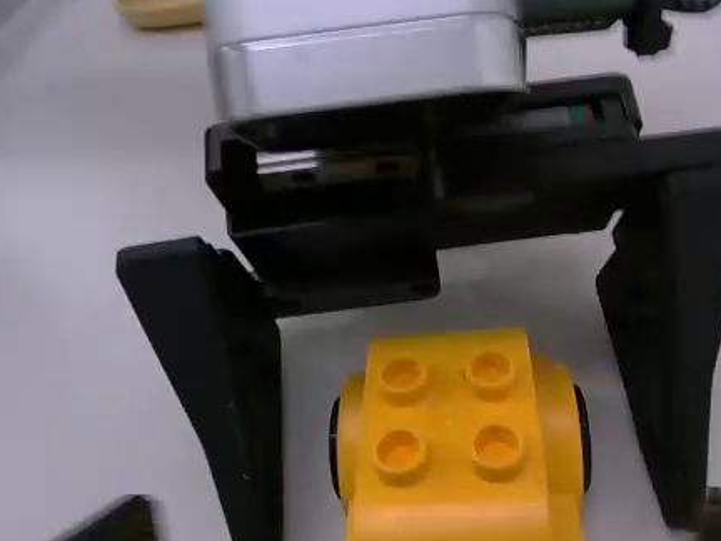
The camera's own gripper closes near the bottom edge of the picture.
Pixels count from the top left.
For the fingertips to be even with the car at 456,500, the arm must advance 0.9 cm.
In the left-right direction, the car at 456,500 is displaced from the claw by 0.5 cm right.
